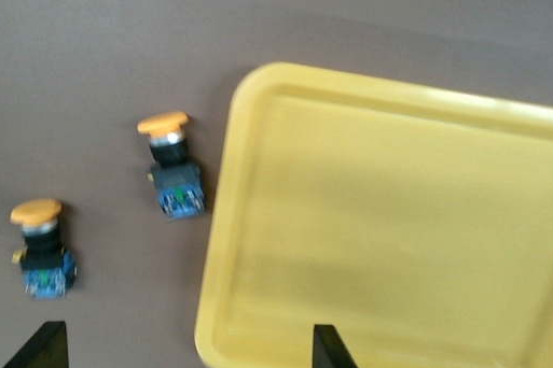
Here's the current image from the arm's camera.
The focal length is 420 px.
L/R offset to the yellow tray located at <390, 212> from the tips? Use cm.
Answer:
15.2 cm right.
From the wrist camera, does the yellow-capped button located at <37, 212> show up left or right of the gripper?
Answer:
Left.
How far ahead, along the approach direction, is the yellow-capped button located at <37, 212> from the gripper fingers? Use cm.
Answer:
16.8 cm.
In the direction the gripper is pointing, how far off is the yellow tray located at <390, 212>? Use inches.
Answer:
7.2 in.
